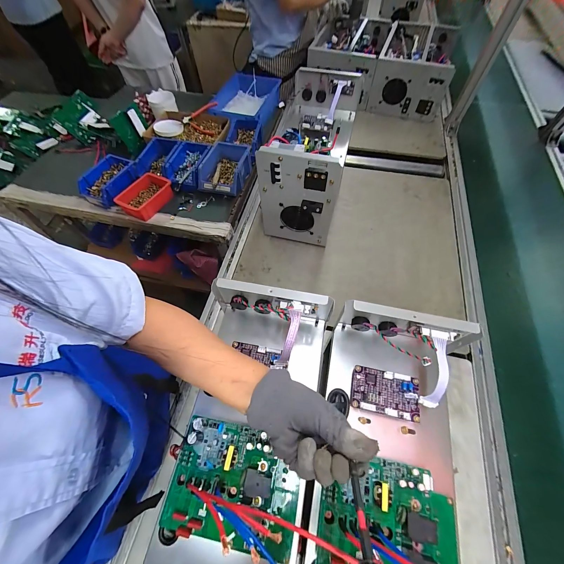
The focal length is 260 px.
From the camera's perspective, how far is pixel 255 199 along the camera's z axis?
83.9cm

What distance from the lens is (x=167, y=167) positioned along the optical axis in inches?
31.70

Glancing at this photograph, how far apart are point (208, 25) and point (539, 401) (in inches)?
90.64

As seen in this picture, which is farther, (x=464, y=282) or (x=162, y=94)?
(x=162, y=94)

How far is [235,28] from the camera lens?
1.59 meters

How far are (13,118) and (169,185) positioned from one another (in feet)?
3.02

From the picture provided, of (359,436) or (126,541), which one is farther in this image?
(126,541)

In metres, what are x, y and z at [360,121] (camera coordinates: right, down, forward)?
(0.327, -0.668, 1.064)

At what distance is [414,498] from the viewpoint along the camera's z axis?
316mm

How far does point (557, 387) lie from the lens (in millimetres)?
539

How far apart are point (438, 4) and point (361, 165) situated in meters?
1.24

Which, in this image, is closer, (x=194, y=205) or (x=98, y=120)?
(x=194, y=205)

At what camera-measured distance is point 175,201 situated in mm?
800

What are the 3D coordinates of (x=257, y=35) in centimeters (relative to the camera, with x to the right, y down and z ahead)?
(-10.8, -107.4, 111.9)

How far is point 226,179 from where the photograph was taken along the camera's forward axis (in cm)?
83.2

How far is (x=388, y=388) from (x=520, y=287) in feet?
1.79

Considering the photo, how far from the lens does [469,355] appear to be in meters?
0.59

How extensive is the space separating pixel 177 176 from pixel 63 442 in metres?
0.80

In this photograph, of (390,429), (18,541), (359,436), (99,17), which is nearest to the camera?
(18,541)

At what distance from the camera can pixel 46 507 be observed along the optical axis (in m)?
0.18

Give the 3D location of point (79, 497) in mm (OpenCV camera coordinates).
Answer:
(-164, 175, 208)

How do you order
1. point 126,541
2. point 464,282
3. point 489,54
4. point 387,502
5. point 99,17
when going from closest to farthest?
point 387,502 → point 126,541 → point 464,282 → point 489,54 → point 99,17

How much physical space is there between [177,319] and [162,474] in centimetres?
36.5
